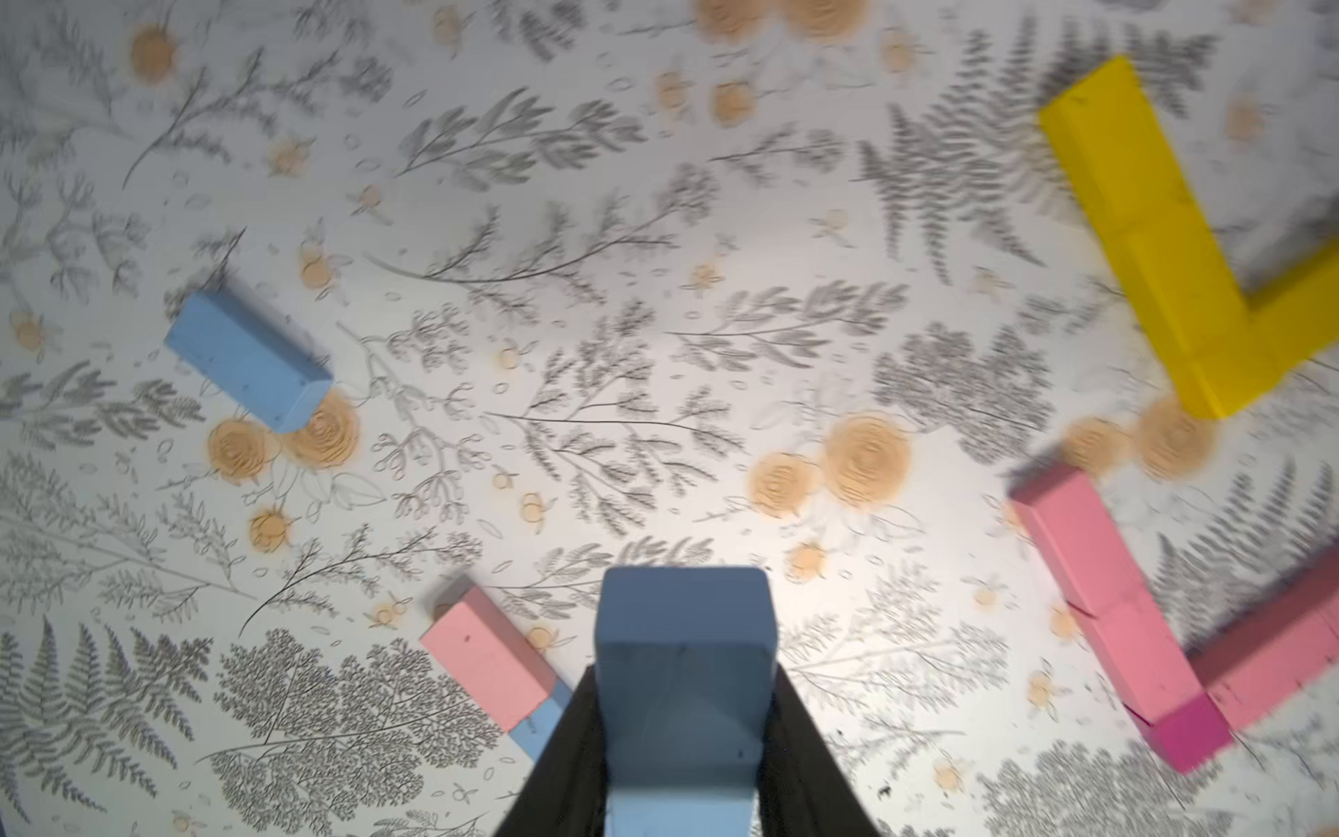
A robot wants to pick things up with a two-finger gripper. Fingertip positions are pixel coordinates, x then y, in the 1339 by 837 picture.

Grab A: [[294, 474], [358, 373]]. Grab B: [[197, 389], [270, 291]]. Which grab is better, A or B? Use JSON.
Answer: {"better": "B", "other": "slips"}

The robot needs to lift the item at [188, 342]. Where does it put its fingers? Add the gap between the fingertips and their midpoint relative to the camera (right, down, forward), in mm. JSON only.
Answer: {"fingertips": [[229, 407], [290, 315]], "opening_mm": 51, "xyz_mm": [-191, -23, 215]}

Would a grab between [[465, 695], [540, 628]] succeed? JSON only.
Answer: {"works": true}

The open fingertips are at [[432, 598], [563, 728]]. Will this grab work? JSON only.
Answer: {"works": true}

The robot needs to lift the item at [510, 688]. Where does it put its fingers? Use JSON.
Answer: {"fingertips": [[439, 592], [564, 726]]}

